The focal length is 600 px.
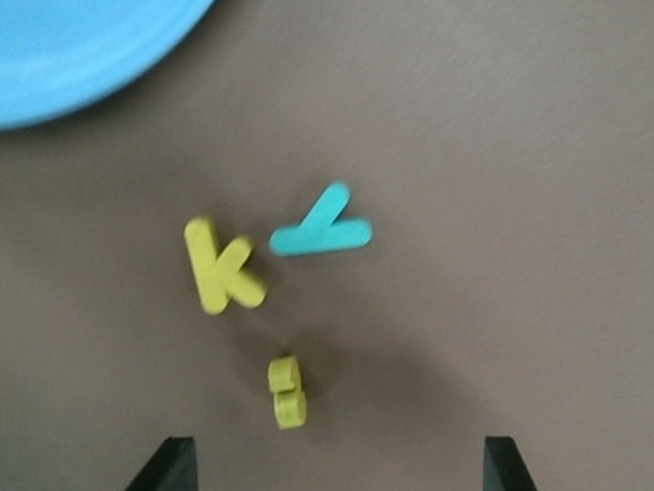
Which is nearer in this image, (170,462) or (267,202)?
(170,462)

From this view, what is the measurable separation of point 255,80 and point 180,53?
26mm

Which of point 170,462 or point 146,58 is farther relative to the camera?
point 146,58

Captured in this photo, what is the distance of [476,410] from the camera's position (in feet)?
0.752

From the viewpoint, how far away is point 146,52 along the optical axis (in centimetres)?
18.2

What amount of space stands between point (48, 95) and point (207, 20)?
5.5 centimetres

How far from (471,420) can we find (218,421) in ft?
0.318

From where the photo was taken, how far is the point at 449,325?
0.730 ft

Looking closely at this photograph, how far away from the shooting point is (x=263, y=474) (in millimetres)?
238

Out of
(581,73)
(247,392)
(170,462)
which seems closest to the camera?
(170,462)

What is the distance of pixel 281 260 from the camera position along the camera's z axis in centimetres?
22.0

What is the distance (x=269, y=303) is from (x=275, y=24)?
9.8 cm

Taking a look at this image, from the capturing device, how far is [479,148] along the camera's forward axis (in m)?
0.209

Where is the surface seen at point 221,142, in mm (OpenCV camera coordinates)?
(-36, -36, 212)

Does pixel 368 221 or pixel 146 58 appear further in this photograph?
pixel 368 221

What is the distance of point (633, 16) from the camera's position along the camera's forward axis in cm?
19.7

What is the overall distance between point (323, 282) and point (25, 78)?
0.390ft

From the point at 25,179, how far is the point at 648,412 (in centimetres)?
24.7

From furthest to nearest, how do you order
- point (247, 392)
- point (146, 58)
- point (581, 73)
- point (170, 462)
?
1. point (247, 392)
2. point (581, 73)
3. point (146, 58)
4. point (170, 462)

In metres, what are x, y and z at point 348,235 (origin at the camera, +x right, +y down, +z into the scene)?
(0.008, -0.004, 0.211)

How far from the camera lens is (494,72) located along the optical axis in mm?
203

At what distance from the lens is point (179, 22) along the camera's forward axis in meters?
0.180

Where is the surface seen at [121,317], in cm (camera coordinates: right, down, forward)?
(-7.4, 2.6, 22.7)
